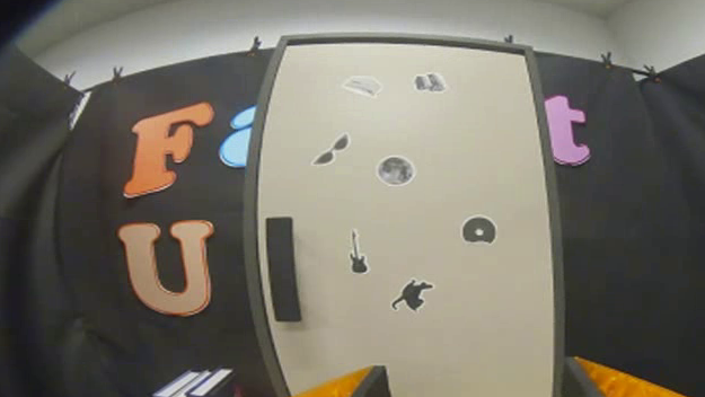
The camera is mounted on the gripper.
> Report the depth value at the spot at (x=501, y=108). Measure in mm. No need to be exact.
439 mm
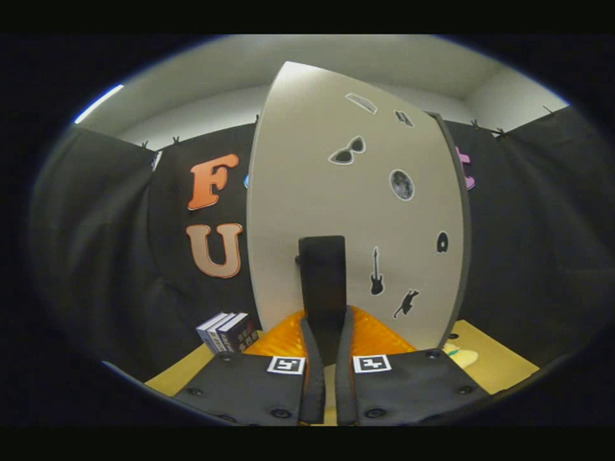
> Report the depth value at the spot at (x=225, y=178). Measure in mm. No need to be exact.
832 mm
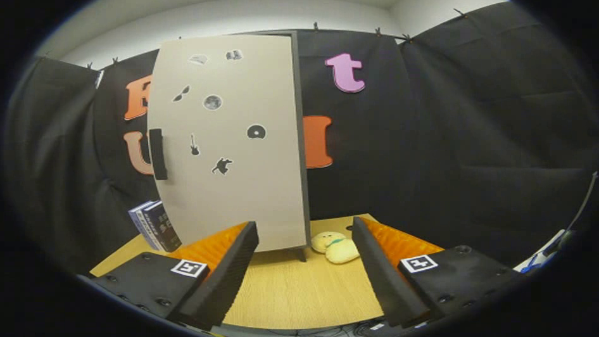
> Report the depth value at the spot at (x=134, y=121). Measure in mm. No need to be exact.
833 mm
